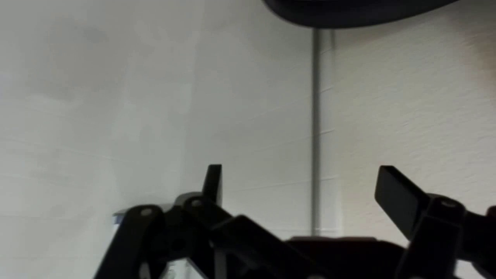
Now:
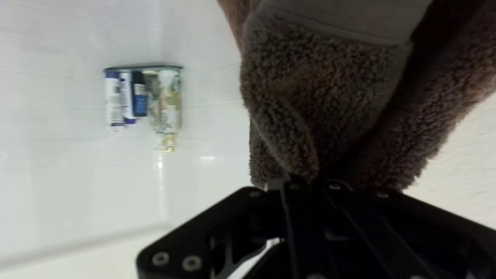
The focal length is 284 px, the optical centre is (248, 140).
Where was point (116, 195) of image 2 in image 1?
out of view
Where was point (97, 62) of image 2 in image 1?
[108, 206]
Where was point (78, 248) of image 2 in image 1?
out of view
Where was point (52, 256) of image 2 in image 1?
out of view
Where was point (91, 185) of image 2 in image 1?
out of view
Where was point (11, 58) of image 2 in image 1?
[18, 203]
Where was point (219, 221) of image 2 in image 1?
on the gripper
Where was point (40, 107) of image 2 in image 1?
[31, 258]
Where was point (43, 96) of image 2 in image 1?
[39, 245]
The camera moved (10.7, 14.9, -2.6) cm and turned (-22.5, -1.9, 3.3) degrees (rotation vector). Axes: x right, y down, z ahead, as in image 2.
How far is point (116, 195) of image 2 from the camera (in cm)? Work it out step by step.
Same point in image 1: out of view, so can't triangulate
Estimated depth ≈ 112.1 cm
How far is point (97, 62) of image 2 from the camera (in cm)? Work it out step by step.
Same point in image 1: (108, 206)
Lens distortion: small
Without the rotation = (108, 206) rotated by (22.5, 1.9, -3.3) degrees = (123, 100)
Parallax in y = 100 − 62 = 38 px
Pixels from centre = 100 − 140 = -40 px
Depth = (focal length × move down − pixels from centre × move ahead) / parallax = (284 × 14.9 − (-40) × (-2.6)) / 38 = (4231.6 − 104) / 38 = 4127.6 / 38 = 108.6 cm
